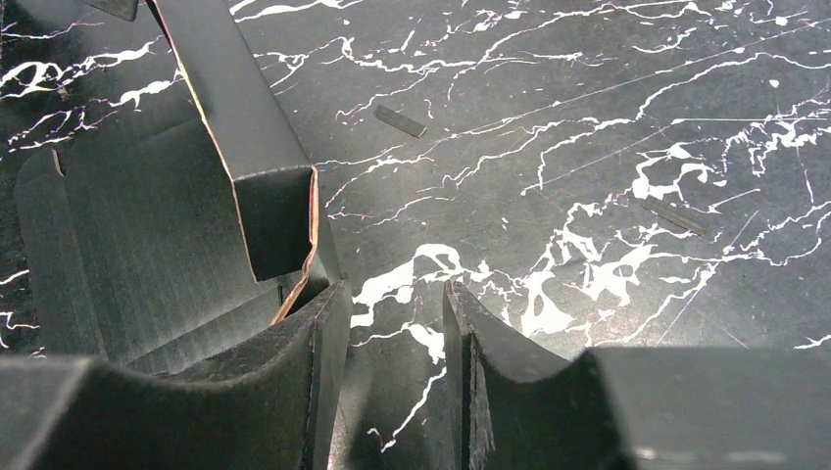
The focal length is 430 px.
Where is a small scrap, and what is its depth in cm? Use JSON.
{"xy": [399, 121], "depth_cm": 22.8}
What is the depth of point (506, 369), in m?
0.069
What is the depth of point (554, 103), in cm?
22.9
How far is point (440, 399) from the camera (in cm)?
17.4
